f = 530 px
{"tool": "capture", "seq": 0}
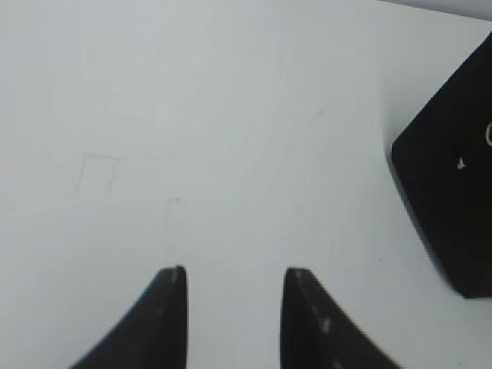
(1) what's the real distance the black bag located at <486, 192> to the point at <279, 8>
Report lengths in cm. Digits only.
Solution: 33.1
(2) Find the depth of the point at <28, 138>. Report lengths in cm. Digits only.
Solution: 39.5
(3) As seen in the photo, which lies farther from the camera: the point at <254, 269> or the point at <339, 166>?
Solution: point at <339, 166>
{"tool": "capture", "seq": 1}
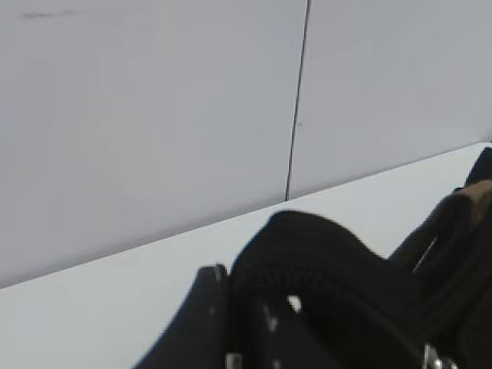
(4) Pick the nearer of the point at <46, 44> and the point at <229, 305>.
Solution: point at <229, 305>
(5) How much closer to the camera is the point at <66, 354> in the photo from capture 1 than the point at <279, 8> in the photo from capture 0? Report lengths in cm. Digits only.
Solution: 21.1
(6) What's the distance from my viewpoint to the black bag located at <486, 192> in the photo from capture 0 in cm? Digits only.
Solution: 35.5
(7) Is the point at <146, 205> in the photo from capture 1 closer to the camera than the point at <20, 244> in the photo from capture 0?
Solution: Nope.
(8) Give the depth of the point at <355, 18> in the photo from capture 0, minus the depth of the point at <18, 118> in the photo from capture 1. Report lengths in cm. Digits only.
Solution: 20.1
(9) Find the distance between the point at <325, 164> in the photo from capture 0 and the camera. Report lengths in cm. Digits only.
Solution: 43.8
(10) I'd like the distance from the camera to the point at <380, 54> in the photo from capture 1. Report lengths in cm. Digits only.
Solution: 60.6
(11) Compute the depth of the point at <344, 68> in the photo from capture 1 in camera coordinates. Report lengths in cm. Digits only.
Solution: 58.3
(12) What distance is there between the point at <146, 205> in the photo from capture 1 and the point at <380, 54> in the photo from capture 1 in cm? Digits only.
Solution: 31.5
